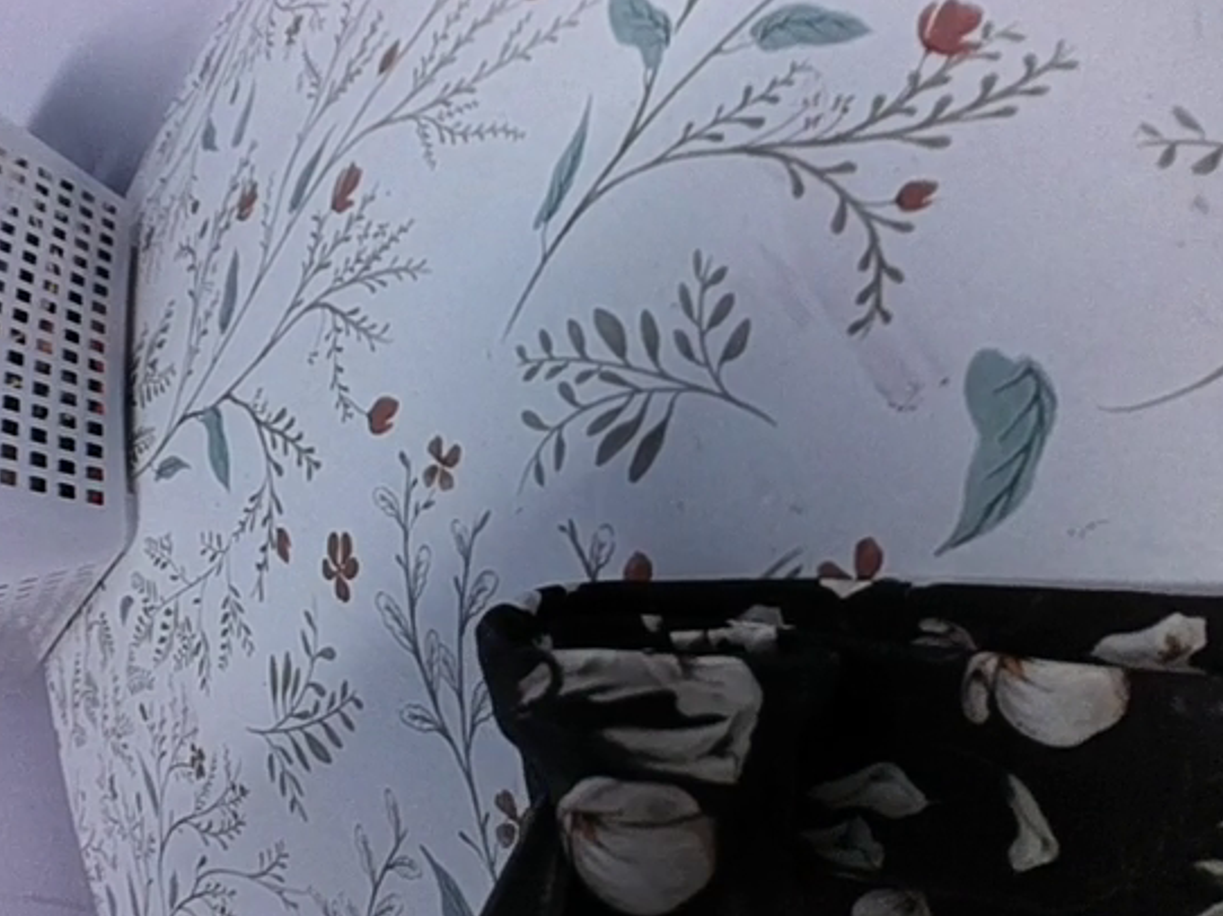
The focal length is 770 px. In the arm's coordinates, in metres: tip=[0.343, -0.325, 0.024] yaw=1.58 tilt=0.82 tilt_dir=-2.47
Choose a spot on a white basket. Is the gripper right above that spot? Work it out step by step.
White basket: at (32, 249)
Going straight down, the gripper lands at: (648, 824)
Gap right in the picture: about -0.302 m
Gap up in the picture: about 0.161 m
Picture right, in the arm's axes = (cos(yaw), sin(yaw)) = (cos(1.58), sin(1.58)) = (-0.009, 1.000)
Picture up, in the arm's axes = (-sin(yaw), cos(yaw)) = (-1.000, -0.009)
Move = gap right * picture right + gap up * picture up = -0.302 * (-0.009, 1.000) + 0.161 * (-1.000, -0.009) = (-0.158, -0.303) m
Target = tip + move = (0.343, -0.325) + (-0.158, -0.303) = (0.185, -0.628) m
Distance to move = sqrt((-0.158)^2 + (-0.303)^2) = 0.342 m
Lined up (within 0.02 m)? 0.342 >= 0.02, so no
